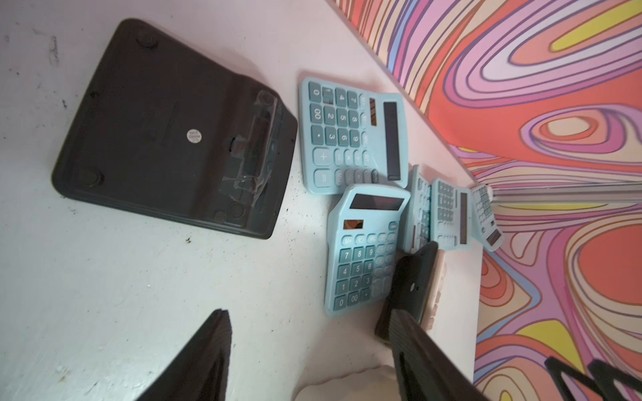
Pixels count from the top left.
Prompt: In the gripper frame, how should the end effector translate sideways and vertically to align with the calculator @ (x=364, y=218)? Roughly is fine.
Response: Move the gripper 5 centimetres right and 5 centimetres down.

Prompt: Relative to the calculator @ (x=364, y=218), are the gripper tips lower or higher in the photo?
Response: In the photo, the gripper tips appear lower than the calculator @ (x=364, y=218).

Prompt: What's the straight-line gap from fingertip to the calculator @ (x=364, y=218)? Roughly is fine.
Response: Distance is 18 centimetres.

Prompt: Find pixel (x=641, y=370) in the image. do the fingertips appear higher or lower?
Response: The fingertips are higher in the image.

